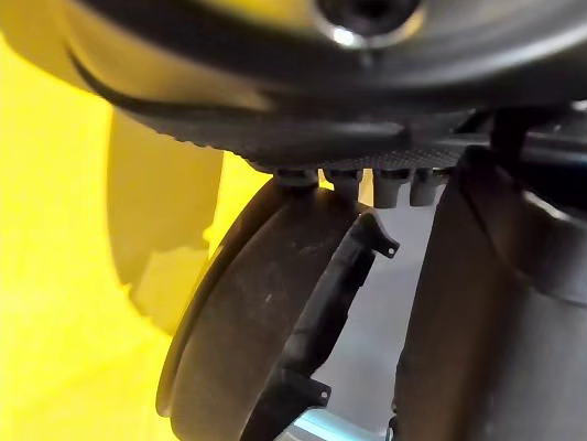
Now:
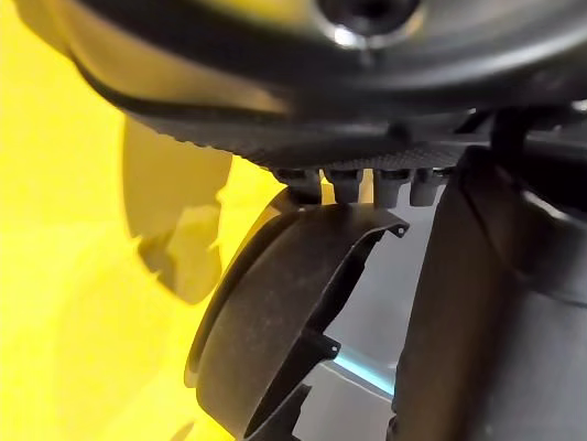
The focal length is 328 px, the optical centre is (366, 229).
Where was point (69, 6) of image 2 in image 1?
on the gripper
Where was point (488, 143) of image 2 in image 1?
on the gripper
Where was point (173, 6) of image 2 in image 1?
on the gripper
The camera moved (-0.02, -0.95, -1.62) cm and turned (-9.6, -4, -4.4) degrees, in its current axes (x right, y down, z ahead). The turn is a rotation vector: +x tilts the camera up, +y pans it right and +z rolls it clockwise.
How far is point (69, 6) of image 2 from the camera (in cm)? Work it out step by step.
Same point in image 1: it moves with the camera, so can't triangulate
Depth by eye ~ 4.0 cm
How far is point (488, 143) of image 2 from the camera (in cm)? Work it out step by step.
Same point in image 1: it moves with the camera, so can't triangulate
Depth by eye ~ 6.7 cm
